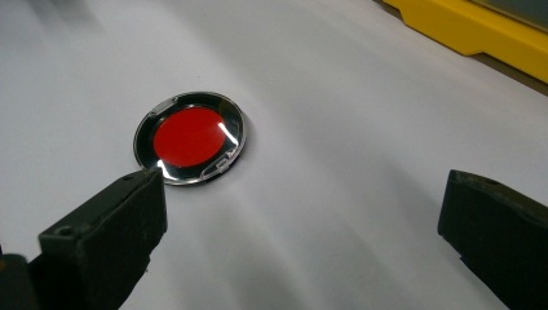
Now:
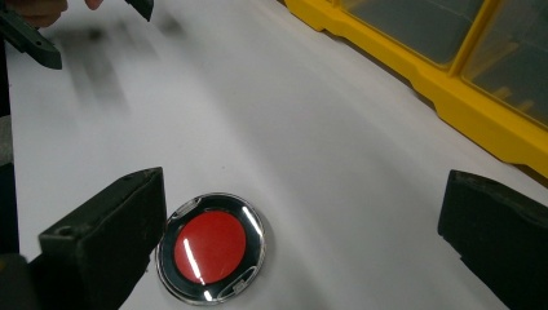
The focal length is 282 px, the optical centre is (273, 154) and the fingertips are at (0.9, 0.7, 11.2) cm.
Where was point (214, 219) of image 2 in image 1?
[192, 114]
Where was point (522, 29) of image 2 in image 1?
out of view
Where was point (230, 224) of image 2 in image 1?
[210, 117]
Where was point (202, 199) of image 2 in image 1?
[179, 98]
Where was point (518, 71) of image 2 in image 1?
out of view
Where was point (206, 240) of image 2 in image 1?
[184, 133]
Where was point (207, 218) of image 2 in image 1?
[185, 114]
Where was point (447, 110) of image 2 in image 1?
[412, 15]
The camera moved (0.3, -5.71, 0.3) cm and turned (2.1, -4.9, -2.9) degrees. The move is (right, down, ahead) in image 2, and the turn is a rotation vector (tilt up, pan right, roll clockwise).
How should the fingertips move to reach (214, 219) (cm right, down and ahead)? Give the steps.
In image 1: (192, 114)
Lens distortion: small
With the camera's turn undone = (192, 114) rotated by (-2.1, 4.9, 2.9) degrees = (220, 122)
Disparity in y = 122 - 219 = -97 px
Pixels from centre = 122 - 154 = -32 px
Depth = (focal length × move down - pixels from centre × move ahead) / disparity = (282 × (-5.71) - (-32) × 0.3) / (-97) = (-1610.22 - (-9.6)) / (-97) = -1600.62 / (-97) = 16.5 cm
Right of the camera = (x - centre x) × depth / focal length = (214 - 273) × 16.5 / 282 = -3.5 cm
Down from the camera = (y - centre y) × depth / focal length = (219 - 154) × 16.5 / 282 = 3.8 cm
Offset = (right, down, depth) - fingertips = (-3.5, 3.8, 16.5) - (0.9, 0.7, 11.2) = (-4.4, 3.1, 5.3) cm
Between the fingers? no
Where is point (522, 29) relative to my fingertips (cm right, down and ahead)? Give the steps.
In image 1: out of view, so can't triangulate
Depth by eye ≈ 14.6 cm
Right of the camera ≈ 13.0 cm
Down from the camera ≈ -6.6 cm
Offset = (right, down, depth) - fingertips = (13.0, -6.6, 14.6) - (0.9, 0.7, 11.2) = (12.1, -7.3, 3.4) cm
Between the fingers? no
